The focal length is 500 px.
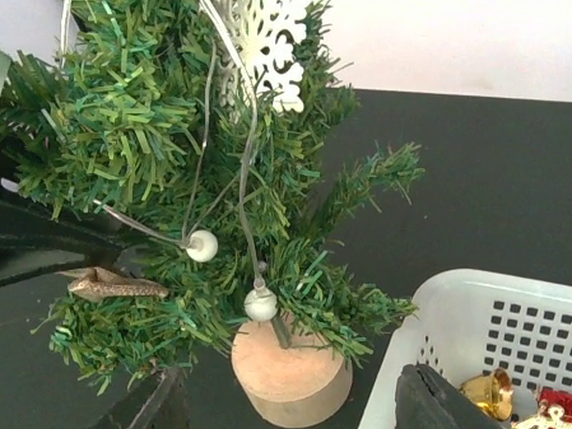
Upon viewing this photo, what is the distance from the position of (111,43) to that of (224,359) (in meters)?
0.338

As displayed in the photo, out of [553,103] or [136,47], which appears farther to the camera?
[553,103]

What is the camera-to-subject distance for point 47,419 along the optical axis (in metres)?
0.452

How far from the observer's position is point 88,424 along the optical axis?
1.446ft

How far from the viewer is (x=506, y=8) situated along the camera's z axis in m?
0.577

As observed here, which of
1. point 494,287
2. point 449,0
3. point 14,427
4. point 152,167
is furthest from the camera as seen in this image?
point 449,0

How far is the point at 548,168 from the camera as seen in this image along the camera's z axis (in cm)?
54.7

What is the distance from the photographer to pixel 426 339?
33.6cm

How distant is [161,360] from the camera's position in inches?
8.24

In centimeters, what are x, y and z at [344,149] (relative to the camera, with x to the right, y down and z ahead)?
(7.5, -8.3, 64.3)

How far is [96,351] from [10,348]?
1.236 feet

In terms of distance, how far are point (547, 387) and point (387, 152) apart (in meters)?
0.340

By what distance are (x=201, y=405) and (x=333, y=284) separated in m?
0.257

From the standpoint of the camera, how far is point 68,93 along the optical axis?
0.175 m

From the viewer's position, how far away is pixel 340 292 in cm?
23.6

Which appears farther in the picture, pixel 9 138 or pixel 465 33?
pixel 465 33

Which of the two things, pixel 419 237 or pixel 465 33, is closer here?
pixel 419 237

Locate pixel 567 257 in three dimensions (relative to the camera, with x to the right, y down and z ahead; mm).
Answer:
(260, 40, 461)

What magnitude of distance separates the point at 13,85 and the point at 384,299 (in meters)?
0.182

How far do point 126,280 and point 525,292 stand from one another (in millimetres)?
252

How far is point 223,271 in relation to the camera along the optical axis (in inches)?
9.15

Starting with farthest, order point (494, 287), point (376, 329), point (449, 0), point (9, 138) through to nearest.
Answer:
point (449, 0)
point (494, 287)
point (376, 329)
point (9, 138)

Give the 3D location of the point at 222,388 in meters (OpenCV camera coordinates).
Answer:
(-0.057, 0.155, 0.439)
